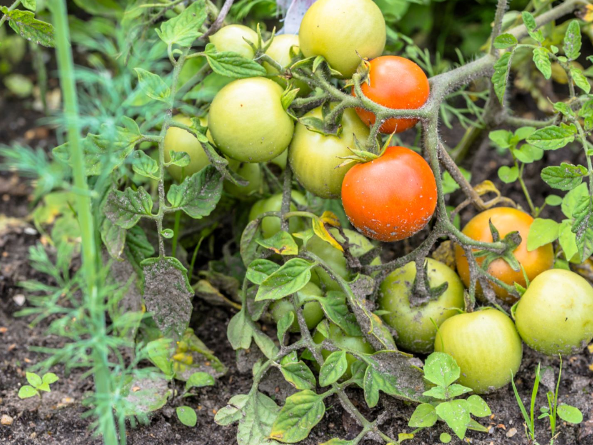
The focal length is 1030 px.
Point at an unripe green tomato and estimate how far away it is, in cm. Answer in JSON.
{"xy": [425, 314], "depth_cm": 66.1}
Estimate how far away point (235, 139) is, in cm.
61.8
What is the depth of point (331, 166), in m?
0.624
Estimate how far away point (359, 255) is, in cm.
67.0
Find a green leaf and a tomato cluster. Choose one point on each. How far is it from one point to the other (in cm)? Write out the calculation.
Green leaf: pixel (167, 295), depth ≈ 62.3 cm
Tomato cluster: pixel (379, 200), depth ≈ 59.8 cm
Difference in the image plane ≈ 14.1 cm
Depth difference = 62.3 - 59.8 = 2.5 cm
Distance = √(difference in the image plane² + depth difference²) = √(14.1² + 2.5²) = 14.3 cm
